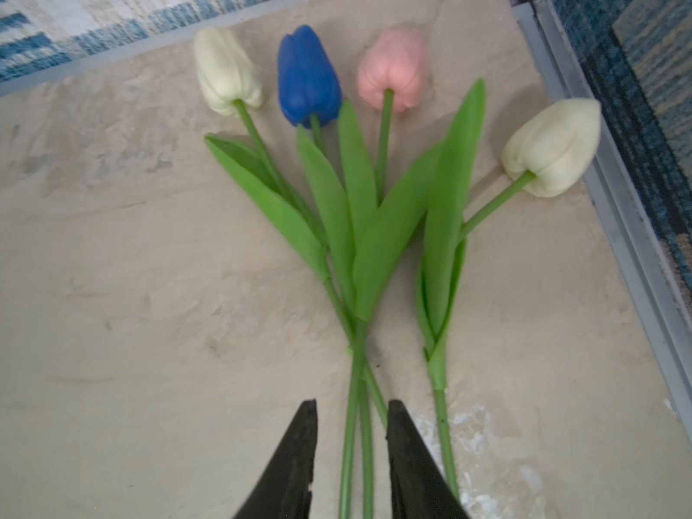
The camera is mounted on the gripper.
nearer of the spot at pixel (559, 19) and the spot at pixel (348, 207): the spot at pixel (348, 207)
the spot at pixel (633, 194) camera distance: 19.8 cm
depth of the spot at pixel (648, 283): 19.0 cm
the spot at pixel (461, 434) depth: 14.4 cm
